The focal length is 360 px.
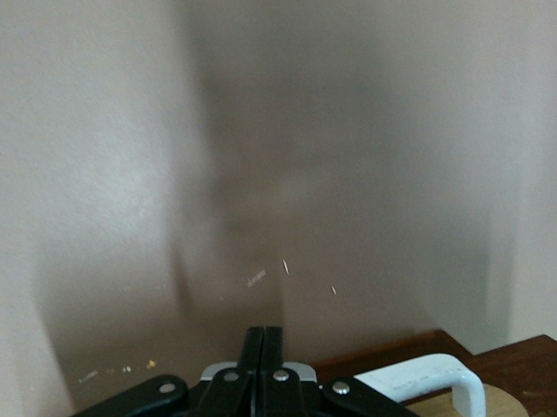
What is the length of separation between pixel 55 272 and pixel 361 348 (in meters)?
0.248

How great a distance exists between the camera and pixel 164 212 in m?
0.251

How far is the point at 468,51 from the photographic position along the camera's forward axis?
0.892ft

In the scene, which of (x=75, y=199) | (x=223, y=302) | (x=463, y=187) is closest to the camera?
(x=75, y=199)

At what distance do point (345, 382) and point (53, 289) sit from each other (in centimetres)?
22.2

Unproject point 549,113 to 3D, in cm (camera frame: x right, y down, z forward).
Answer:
(22.9, -8.1, 30.0)

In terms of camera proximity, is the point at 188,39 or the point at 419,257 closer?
the point at 188,39

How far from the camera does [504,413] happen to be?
7.18 inches

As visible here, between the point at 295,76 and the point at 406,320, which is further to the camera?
the point at 406,320

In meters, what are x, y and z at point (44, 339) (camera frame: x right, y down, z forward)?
(-0.165, 0.092, 0.253)

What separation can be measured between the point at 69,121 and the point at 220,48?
10.5cm

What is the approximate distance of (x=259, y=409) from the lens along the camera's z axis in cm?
12.7

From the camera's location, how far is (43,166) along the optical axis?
229 mm

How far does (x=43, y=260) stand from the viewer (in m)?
0.241

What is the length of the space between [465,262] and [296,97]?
0.209 metres

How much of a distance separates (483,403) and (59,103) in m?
0.289

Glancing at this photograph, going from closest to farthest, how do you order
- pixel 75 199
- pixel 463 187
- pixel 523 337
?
pixel 75 199 < pixel 463 187 < pixel 523 337

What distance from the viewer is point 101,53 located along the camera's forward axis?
0.222 meters

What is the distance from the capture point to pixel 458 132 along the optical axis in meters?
0.286

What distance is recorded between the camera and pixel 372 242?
0.955ft

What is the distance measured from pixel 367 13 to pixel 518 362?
0.847 ft

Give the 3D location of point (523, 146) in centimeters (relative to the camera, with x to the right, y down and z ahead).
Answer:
(20.9, -5.3, 30.2)

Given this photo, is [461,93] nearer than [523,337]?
Yes
